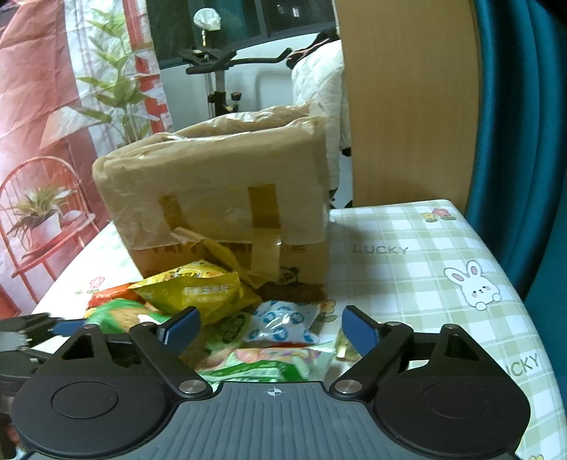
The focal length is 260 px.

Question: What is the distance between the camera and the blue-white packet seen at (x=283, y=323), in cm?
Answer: Approximately 29.8 centimeters

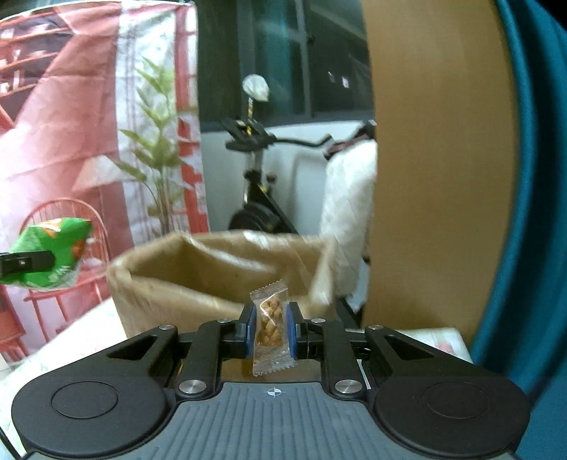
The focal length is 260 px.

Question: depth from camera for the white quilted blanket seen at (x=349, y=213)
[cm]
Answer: Approximately 77.2 centimeters

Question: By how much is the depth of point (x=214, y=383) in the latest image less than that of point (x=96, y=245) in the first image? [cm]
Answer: 56.5 centimeters

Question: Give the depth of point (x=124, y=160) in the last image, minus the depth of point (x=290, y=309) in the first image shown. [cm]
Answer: 64.8 centimeters

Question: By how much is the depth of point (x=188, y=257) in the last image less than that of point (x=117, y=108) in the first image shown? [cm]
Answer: 36.0 centimeters

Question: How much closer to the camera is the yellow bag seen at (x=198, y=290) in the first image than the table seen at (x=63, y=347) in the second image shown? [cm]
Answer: 20.0 centimeters

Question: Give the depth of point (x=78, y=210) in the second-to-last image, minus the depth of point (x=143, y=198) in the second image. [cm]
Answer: -18.1 centimeters

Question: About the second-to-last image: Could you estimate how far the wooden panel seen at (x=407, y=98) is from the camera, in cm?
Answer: Approximately 46.2 centimeters

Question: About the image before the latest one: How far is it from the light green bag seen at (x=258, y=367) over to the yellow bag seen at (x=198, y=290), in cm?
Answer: Approximately 11.5 centimeters

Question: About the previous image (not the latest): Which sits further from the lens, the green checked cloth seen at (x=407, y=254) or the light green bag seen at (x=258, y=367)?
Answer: The green checked cloth

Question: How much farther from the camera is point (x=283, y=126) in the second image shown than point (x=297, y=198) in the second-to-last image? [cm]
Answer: 120.4 centimeters

